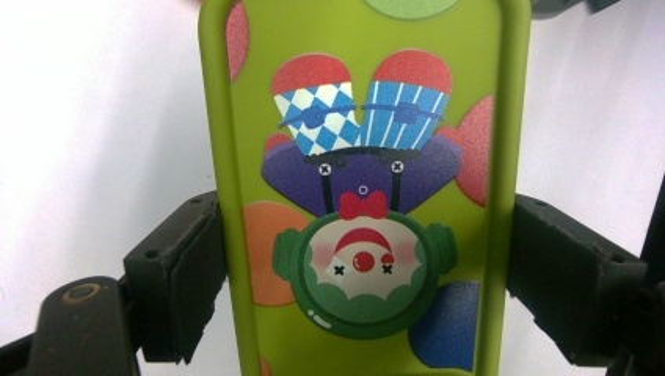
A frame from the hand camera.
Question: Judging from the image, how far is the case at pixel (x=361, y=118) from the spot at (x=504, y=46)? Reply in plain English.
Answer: About 3.3 centimeters apart.

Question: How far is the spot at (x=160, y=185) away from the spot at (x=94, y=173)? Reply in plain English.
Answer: Straight line: 3.5 centimeters.

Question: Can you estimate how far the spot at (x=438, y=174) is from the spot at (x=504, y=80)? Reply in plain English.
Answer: The distance is about 2.4 centimeters.

